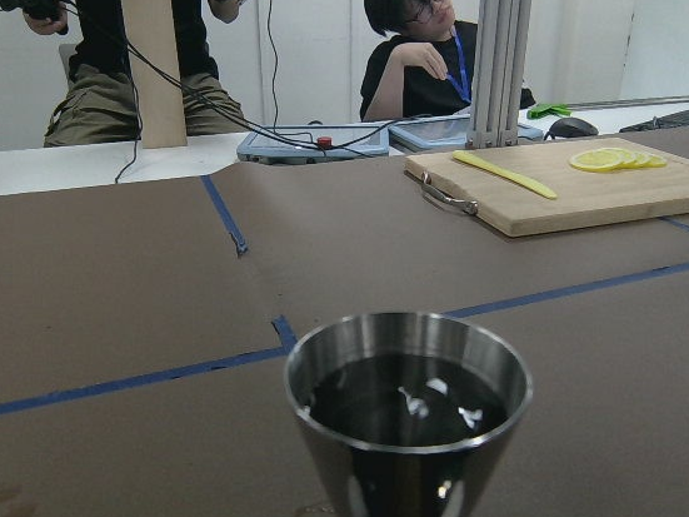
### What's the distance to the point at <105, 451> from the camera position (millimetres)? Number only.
286

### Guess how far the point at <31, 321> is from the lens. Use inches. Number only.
15.8

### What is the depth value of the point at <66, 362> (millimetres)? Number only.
355

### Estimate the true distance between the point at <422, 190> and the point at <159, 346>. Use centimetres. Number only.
36.9

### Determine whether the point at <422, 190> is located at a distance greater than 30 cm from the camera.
yes

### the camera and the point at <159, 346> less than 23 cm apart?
no

